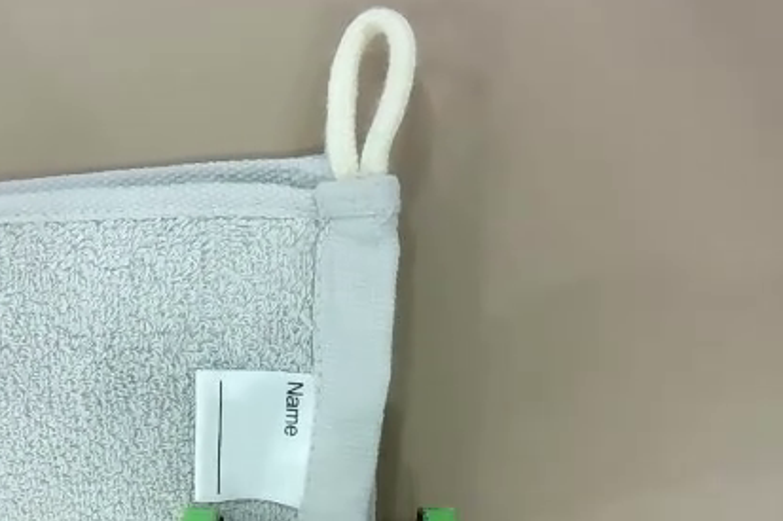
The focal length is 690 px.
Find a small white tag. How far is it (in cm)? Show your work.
Pixel: (253, 415)
Edges: (196, 434), (310, 440)
Span in the image = √((310 - 196)² + (440 - 434)²) = 114 px
Actual span ≈ 2.6 cm
Depth = focal length · actual span / span in the image = 690 · 2.6 / 114 = 15.7 cm
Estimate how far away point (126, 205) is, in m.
0.148
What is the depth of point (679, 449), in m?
0.154
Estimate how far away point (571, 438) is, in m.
0.156
